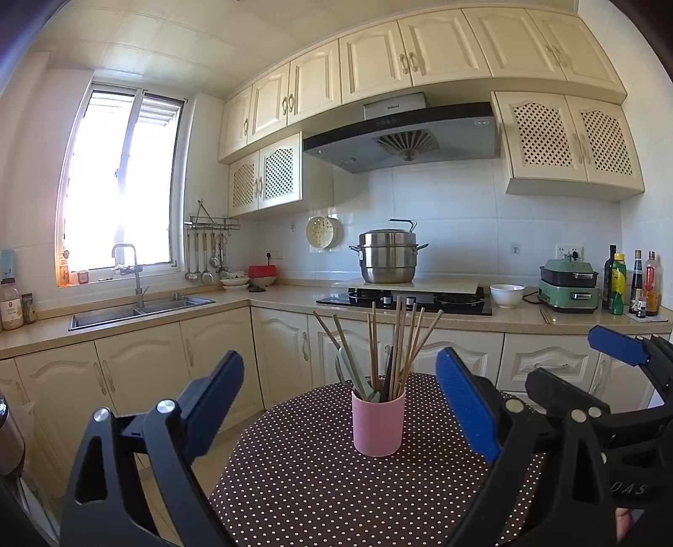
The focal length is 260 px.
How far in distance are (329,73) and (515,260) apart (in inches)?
55.50

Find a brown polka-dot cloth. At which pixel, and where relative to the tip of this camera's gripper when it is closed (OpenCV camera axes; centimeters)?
(303, 484), offset (-4.9, 24.8, 14.6)

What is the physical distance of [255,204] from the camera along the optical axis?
64.42 inches

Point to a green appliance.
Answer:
[570,286]

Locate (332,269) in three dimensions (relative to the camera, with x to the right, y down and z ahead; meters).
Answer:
(-0.040, -0.081, 1.742)

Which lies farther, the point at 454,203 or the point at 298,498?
the point at 454,203

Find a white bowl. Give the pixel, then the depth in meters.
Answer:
[507, 295], 0.839 meters

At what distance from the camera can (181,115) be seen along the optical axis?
55.28 inches

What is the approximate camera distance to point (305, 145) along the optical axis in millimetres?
1132

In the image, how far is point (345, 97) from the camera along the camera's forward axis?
3.469ft

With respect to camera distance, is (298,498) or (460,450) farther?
(460,450)

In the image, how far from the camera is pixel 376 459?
326mm

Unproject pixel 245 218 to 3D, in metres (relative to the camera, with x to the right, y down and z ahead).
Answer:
(-0.717, -0.488, 1.867)

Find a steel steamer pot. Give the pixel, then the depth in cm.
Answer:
(389, 257), 113.4 cm

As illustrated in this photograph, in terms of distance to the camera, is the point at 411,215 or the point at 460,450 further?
the point at 411,215

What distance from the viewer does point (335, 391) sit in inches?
21.67

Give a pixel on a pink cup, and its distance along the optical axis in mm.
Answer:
[379,422], 327 mm

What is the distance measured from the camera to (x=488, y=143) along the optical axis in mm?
927

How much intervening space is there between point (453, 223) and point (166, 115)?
2.131 metres

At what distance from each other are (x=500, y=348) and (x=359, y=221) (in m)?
1.137

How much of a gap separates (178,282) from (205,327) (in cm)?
62.2

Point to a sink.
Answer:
[139, 313]

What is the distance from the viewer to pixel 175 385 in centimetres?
93.7
